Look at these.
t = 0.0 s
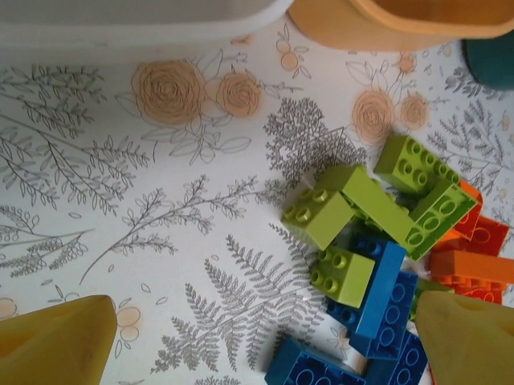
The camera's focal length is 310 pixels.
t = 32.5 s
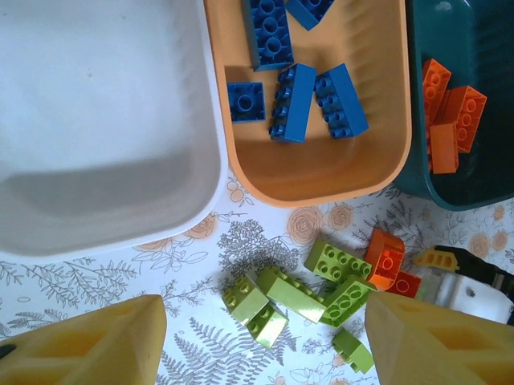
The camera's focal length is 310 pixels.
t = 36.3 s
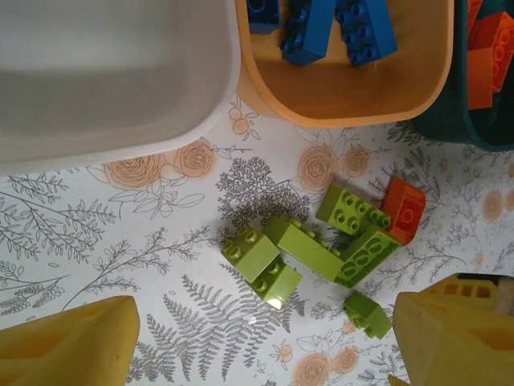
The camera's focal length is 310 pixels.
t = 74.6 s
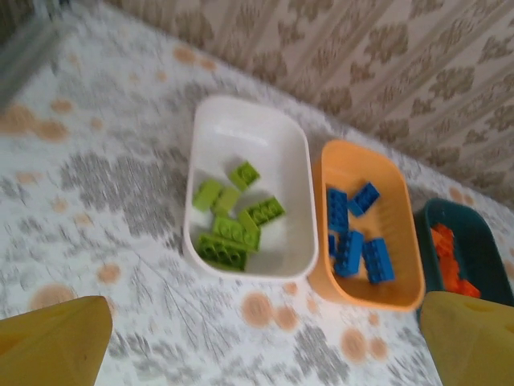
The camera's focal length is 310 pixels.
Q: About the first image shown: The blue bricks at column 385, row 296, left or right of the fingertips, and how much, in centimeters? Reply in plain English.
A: The off-center distance of the blue bricks at column 385, row 296 from the gripper centerline is 8.1 cm to the right.
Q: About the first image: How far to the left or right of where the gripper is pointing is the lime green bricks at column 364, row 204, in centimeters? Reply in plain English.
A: The off-center distance of the lime green bricks at column 364, row 204 from the gripper centerline is 6.3 cm to the right.
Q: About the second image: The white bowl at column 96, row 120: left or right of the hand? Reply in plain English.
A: To center on the white bowl at column 96, row 120, the arm must translate left.
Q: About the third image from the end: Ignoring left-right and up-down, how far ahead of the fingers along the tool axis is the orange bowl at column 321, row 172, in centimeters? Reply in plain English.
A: Ignoring sideways offset, the orange bowl at column 321, row 172 is ahead of the fingertips along the gripper's axis by 21.6 cm.
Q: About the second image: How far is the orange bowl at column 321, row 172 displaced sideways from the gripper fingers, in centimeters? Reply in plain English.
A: The left-right offset of the orange bowl at column 321, row 172 with respect to the end effector is 5.8 cm to the right.
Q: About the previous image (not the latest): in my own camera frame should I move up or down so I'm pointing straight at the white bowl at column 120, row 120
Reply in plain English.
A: In the camera picture, the jaws need to travel toward the white bowl at column 120, row 120 by going up.
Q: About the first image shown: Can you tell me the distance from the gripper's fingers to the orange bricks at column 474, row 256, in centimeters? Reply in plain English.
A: From the end effector fingertips to the orange bricks at column 474, row 256 it is 21.4 cm.
